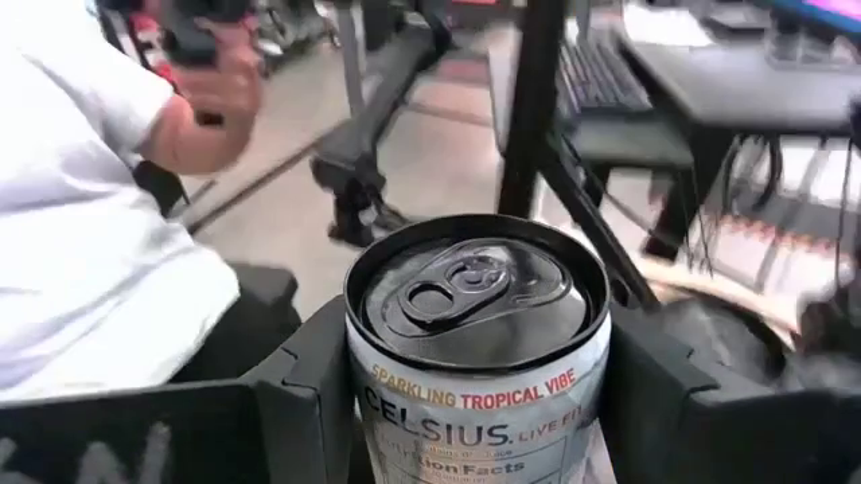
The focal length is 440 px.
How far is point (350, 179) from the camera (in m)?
0.57
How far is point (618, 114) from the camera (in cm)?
85.5
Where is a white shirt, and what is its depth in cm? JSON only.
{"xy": [117, 293], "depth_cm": 47.5}
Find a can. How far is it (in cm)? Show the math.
Location: (476, 291)
Edges: (350, 349), (607, 349)
Span in the image = 607 - 350 = 257 px
True span: about 4.8 cm
Depth = focal length * true span / span in the image = 440 * 4.8 / 257 = 8.2 cm
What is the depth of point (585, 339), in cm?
7.6
